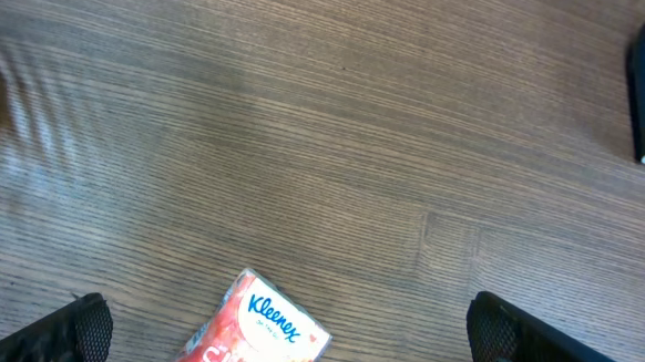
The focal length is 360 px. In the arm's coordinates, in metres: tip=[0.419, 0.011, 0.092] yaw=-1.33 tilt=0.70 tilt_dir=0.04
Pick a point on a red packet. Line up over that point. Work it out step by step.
Red packet: pixel (262, 341)
Spot straight below the gripper: (261, 294)
Error right in the picture ≈ 0.001 m
Error up in the picture ≈ -0.021 m
Picture right, in the arm's axes = (cos(yaw), sin(yaw)) = (cos(-1.33), sin(-1.33)) = (0.238, -0.971)
Picture up, in the arm's axes = (-sin(yaw), cos(yaw)) = (0.971, 0.238)
Move = error right · picture right + error up · picture up = 0.001 · (0.238, -0.971) + (-0.021) · (0.971, 0.238) = (-0.020, -0.006) m
Target = tip + move = (0.419, 0.011) + (-0.020, -0.006) = (0.399, 0.005) m
Length of the move = √((-0.020)² + (-0.006)²) = 0.021 m
Lined up before moving (within 0.02 m)? 0.021 ≥ 0.02, so no
